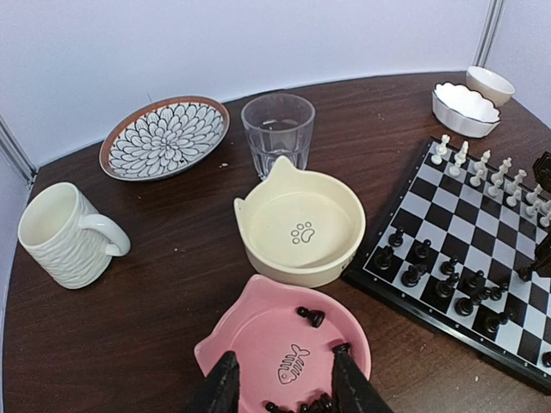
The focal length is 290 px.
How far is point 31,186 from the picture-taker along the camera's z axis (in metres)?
0.403

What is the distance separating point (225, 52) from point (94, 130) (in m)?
0.293

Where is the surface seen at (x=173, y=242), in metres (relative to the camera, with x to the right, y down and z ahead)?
(-0.127, 0.031, 0.318)

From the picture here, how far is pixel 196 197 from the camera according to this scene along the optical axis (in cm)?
35.9

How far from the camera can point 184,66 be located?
45.4cm

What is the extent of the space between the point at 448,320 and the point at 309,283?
0.141 m

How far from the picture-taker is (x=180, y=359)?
237 mm

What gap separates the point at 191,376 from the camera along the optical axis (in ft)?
0.745

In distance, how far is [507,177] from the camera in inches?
13.70

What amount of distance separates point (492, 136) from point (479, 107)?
2.73 inches

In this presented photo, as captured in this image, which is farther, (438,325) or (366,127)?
(366,127)

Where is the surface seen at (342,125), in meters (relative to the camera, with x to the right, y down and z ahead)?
(0.095, -0.145, 0.447)

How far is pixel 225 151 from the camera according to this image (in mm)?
415

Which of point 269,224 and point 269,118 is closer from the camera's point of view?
point 269,224

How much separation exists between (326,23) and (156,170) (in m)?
0.417

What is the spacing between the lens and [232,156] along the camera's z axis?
0.406m

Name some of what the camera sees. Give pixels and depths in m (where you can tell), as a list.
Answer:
- white scalloped bowl (465, 107): 0.475 m
- cream cat-shaped bowl (300, 225): 0.315 m
- patterned plate (164, 136): 0.431 m
- glass (277, 133)
- beige bowl (491, 84)
- white mug (65, 234): 0.231 m

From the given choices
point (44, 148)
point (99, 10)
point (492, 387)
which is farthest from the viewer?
point (44, 148)
